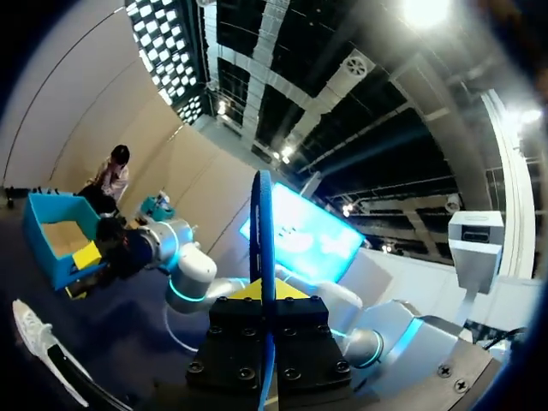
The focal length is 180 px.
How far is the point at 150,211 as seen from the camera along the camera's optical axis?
155.7 centimetres

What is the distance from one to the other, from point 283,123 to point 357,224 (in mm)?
6053

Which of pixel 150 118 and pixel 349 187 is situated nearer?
pixel 150 118

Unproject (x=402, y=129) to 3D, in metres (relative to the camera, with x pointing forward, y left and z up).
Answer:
(3.641, -3.529, 2.182)

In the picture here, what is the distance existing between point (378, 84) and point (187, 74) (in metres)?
7.074

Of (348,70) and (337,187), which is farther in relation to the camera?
(337,187)

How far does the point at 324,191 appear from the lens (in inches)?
346.31

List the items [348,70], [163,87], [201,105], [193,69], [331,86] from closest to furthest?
1. [348,70]
2. [331,86]
3. [163,87]
4. [193,69]
5. [201,105]

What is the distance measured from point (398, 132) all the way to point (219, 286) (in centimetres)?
546.0

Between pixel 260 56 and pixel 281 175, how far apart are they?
5.897 meters

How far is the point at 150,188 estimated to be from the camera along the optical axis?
2117 millimetres

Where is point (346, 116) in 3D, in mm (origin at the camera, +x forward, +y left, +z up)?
(4655, -2245, 2822)

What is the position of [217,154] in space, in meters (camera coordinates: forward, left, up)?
(2.301, 0.750, 0.750)

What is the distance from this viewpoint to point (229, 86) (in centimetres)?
619.7

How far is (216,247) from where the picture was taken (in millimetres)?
2066

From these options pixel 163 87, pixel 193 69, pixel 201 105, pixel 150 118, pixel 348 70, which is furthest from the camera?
pixel 201 105

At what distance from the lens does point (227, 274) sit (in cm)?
203.5

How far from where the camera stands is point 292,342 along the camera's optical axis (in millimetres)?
64

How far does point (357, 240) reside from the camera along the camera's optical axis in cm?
147.3

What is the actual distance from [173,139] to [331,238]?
98.09 inches

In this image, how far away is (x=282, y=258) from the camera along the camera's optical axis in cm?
160.7

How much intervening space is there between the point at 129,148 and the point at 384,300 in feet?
12.945

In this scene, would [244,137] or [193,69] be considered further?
[244,137]
